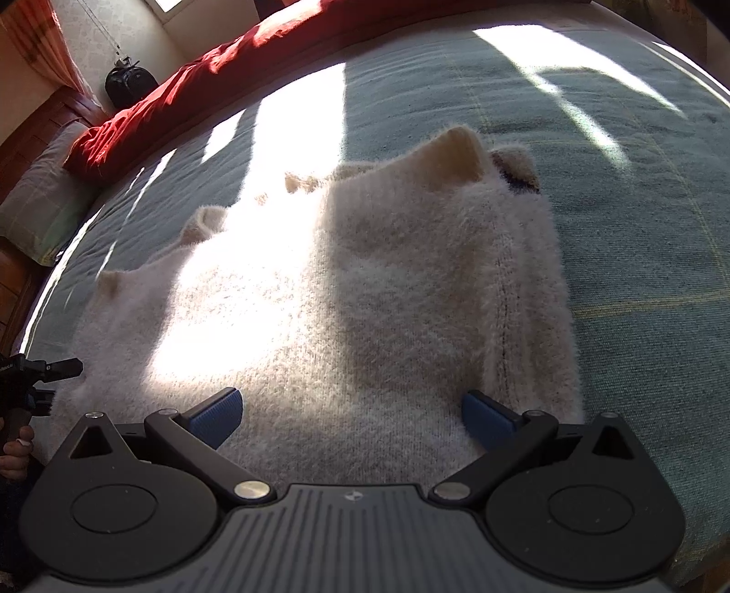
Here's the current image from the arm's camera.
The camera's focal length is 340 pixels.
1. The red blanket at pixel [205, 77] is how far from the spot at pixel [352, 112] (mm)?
Approx. 591 mm
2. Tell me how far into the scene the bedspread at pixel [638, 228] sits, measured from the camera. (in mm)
Approx. 153 mm
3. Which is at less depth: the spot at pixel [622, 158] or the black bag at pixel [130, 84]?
The spot at pixel [622, 158]
